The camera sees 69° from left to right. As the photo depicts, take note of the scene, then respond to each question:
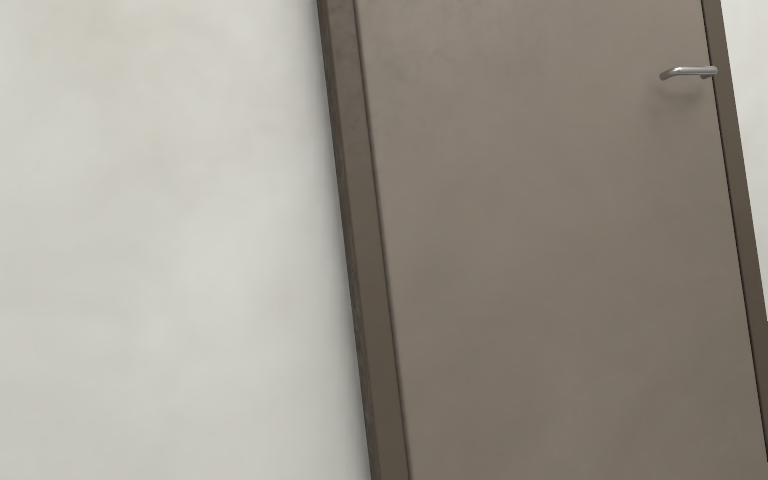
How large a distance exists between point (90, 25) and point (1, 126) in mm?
217

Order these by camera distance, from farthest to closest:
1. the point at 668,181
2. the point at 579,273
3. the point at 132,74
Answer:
the point at 668,181, the point at 579,273, the point at 132,74

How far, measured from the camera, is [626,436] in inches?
41.30

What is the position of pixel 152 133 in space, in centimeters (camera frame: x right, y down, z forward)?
(-39.1, -18.0, 94.1)

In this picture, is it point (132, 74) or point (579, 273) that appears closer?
point (132, 74)

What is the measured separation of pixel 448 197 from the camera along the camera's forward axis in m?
0.989

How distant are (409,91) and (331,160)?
0.612ft

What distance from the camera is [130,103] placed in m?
0.935

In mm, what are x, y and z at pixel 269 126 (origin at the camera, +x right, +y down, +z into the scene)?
(-204, -203, 994)

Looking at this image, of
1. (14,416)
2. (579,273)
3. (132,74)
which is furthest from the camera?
(579,273)

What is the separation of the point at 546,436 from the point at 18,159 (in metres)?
1.005

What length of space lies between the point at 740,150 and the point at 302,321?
38.29 inches

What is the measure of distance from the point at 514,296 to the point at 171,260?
60.1 centimetres

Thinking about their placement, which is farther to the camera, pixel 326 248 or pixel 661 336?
pixel 661 336

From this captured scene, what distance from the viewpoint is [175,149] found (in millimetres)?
949

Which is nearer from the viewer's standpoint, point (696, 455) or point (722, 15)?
point (696, 455)

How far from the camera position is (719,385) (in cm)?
111.4

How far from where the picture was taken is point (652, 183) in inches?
43.58

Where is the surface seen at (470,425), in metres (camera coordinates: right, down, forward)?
(0.150, 0.323, 0.968)

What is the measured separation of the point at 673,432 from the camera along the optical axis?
107.7 cm

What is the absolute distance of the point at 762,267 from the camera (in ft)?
4.157

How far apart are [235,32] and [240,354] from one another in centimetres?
56.6

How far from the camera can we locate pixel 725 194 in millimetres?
1153
